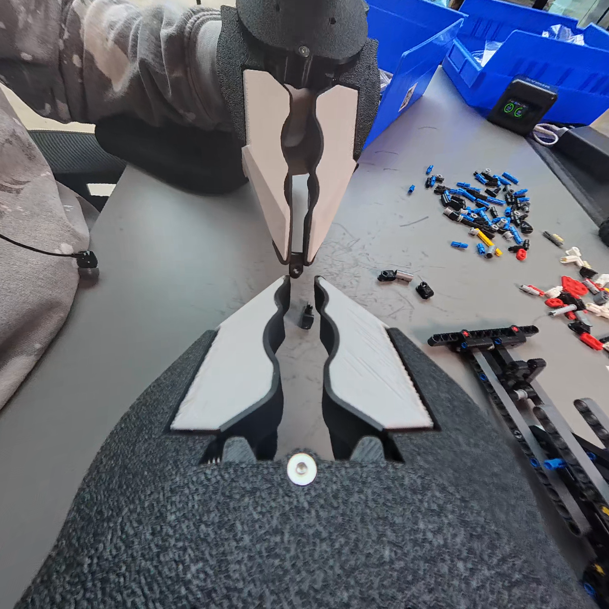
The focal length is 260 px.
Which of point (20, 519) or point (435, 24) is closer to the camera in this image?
point (20, 519)

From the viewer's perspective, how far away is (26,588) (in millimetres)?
117

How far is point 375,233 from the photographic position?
0.888 ft

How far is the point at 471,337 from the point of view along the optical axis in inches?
7.99

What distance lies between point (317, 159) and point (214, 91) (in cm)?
15.1

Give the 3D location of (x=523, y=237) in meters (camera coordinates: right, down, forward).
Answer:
(0.259, -0.079, 0.303)

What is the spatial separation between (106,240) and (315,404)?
0.719 ft

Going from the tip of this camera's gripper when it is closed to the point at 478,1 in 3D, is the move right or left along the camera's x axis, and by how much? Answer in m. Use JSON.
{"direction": "right", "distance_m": 0.335}

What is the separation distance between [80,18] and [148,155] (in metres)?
0.119

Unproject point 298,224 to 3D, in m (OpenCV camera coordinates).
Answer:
(-0.006, -0.082, 0.262)

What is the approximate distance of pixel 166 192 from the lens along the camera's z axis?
25.6 centimetres

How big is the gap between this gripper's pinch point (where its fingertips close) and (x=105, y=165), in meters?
0.364

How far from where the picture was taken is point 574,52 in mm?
405

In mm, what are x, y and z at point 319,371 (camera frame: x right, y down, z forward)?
(11, 49, 188)

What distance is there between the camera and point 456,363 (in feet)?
0.677

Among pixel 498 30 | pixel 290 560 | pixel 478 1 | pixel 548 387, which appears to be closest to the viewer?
pixel 290 560

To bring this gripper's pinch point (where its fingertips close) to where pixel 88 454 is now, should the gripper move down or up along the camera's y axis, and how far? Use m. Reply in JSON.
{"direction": "down", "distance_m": 0.099}

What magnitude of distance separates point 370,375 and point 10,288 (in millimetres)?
210

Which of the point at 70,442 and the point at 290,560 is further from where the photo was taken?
the point at 70,442

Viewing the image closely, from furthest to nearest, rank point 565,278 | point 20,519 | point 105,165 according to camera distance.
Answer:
point 105,165
point 565,278
point 20,519

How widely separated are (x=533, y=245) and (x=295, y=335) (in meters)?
0.305

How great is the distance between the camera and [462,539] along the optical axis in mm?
43

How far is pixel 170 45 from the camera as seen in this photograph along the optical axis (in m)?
0.208

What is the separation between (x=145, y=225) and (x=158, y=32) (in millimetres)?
158

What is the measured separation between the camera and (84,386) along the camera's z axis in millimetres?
161

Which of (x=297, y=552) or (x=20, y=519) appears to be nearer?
(x=297, y=552)

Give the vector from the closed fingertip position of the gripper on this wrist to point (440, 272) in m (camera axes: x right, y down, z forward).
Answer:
(0.136, -0.018, 0.103)
